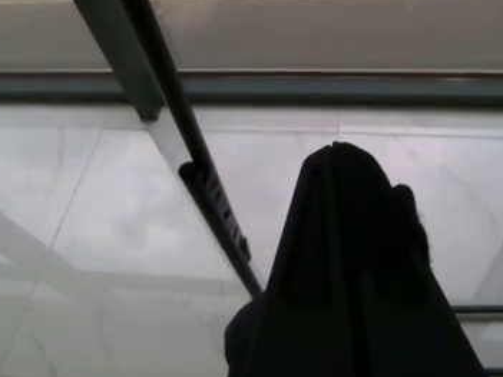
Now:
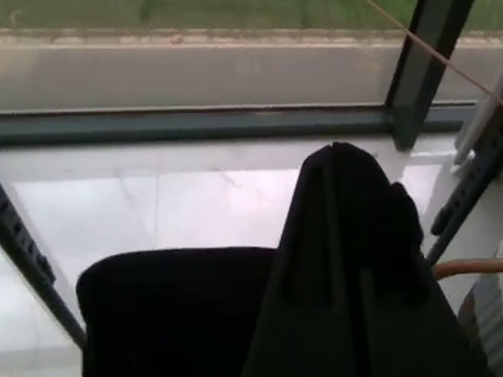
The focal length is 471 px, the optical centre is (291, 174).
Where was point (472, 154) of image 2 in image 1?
out of view
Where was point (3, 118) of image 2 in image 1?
[197, 75]
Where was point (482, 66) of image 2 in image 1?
out of view
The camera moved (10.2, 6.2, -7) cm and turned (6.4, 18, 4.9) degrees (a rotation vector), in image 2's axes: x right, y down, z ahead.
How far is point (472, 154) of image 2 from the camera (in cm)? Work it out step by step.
Same point in image 1: out of view, so can't triangulate
Depth ≈ 159.4 cm
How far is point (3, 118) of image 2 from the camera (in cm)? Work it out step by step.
Same point in image 1: (197, 75)
Lens distortion: small
Without the rotation = (197, 75) rotated by (-6.4, -18, -4.9) degrees = (23, 136)
Shift in x = 23 − 3 = 20 px
Pixels from centre = 23 − 291 = -268 px
Depth = (focal length × move right − pixels from centre × move ahead) ÷ shift = (471 × 10.2 − (-268) × (-7)) ÷ 20 = (4804.2 − 1876) ÷ 20 = 2928.2 ÷ 20 = 146.4 cm
